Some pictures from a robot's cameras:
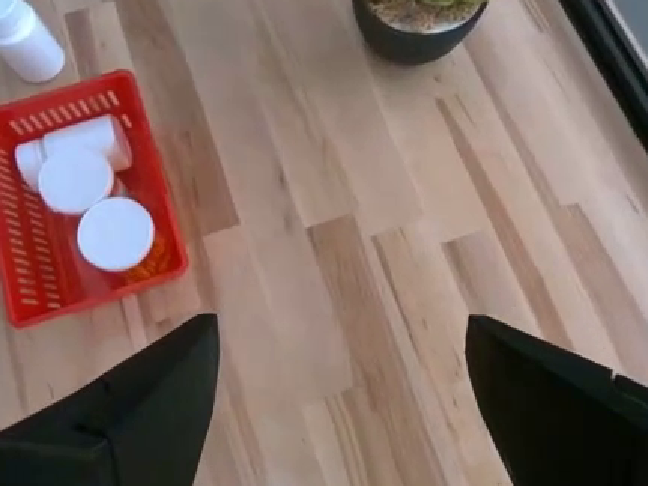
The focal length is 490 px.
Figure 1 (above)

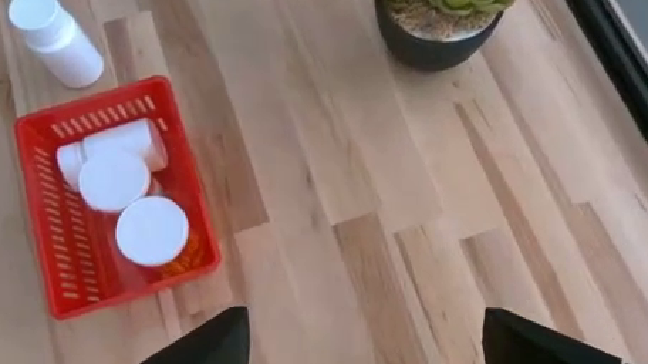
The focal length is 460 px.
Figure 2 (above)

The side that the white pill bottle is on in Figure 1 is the left.
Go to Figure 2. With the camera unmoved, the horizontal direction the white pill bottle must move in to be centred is right.
